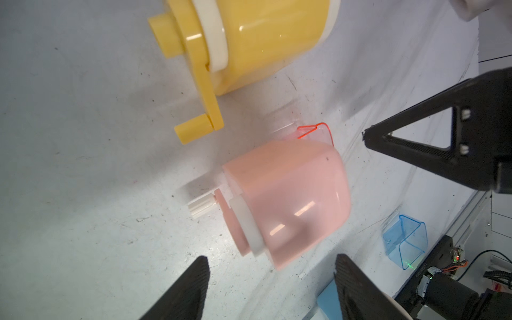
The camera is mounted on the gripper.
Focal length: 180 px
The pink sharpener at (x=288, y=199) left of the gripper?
no
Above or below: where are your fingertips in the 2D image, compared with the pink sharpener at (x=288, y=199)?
below
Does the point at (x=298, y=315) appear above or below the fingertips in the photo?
below
